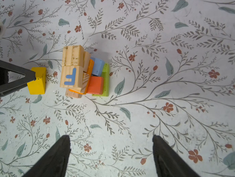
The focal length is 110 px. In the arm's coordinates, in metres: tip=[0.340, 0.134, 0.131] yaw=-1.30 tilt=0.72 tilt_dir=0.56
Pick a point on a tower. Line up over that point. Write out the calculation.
Tower: at (73, 70)
Going straight down, the gripper lands at: (126, 121)
Offset right in the picture ≈ -0.066 m
Offset up in the picture ≈ 0.075 m
Picture right, in the arm's axes = (cos(yaw), sin(yaw)) = (cos(-1.30), sin(-1.30)) = (0.267, -0.964)
Picture up, in the arm's axes = (-sin(yaw), cos(yaw)) = (0.964, 0.267)
Move = offset right × picture right + offset up × picture up = -0.066 × (0.267, -0.964) + 0.075 × (0.964, 0.267) = (0.055, 0.084) m
Goal = tip + move = (0.340, 0.134) + (0.055, 0.084) = (0.395, 0.218) m
Length of the move = √(0.055² + 0.084²) = 0.100 m
Lined up already (within 0.02 m)? 0.100 ≥ 0.02, so no
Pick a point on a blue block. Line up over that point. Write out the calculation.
Blue block: at (97, 66)
Going straight down, the gripper lands at: (126, 121)
Offset right in the picture ≈ -0.044 m
Offset up in the picture ≈ 0.091 m
Picture right, in the arm's axes = (cos(yaw), sin(yaw)) = (cos(-1.30), sin(-1.30)) = (0.267, -0.964)
Picture up, in the arm's axes = (-sin(yaw), cos(yaw)) = (0.964, 0.267)
Move = offset right × picture right + offset up × picture up = -0.044 × (0.267, -0.964) + 0.091 × (0.964, 0.267) = (0.076, 0.067) m
Goal = tip + move = (0.340, 0.134) + (0.076, 0.067) = (0.416, 0.201) m
Length of the move = √(0.076² + 0.067²) = 0.101 m
Lined up already (within 0.02 m)? 0.101 ≥ 0.02, so no
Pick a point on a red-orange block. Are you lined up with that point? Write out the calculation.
Red-orange block: at (95, 84)
Going straight down, the gripper lands at: (126, 121)
Offset right in the picture ≈ -0.048 m
Offset up in the picture ≈ 0.061 m
Picture right, in the arm's axes = (cos(yaw), sin(yaw)) = (cos(-1.30), sin(-1.30)) = (0.267, -0.964)
Picture up, in the arm's axes = (-sin(yaw), cos(yaw)) = (0.964, 0.267)
Move = offset right × picture right + offset up × picture up = -0.048 × (0.267, -0.964) + 0.061 × (0.964, 0.267) = (0.046, 0.063) m
Goal = tip + move = (0.340, 0.134) + (0.046, 0.063) = (0.386, 0.197) m
Length of the move = √(0.046² + 0.063²) = 0.078 m
Lined up (within 0.02 m)? 0.078 ≥ 0.02, so no
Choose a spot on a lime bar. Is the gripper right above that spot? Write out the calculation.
Lime bar: at (105, 78)
Going straight down, the gripper lands at: (126, 121)
Offset right in the picture ≈ -0.035 m
Offset up in the picture ≈ 0.074 m
Picture right, in the arm's axes = (cos(yaw), sin(yaw)) = (cos(-1.30), sin(-1.30)) = (0.267, -0.964)
Picture up, in the arm's axes = (-sin(yaw), cos(yaw)) = (0.964, 0.267)
Move = offset right × picture right + offset up × picture up = -0.035 × (0.267, -0.964) + 0.074 × (0.964, 0.267) = (0.062, 0.053) m
Goal = tip + move = (0.340, 0.134) + (0.062, 0.053) = (0.402, 0.187) m
Length of the move = √(0.062² + 0.053²) = 0.082 m
Lined up (within 0.02 m)? 0.082 ≥ 0.02, so no
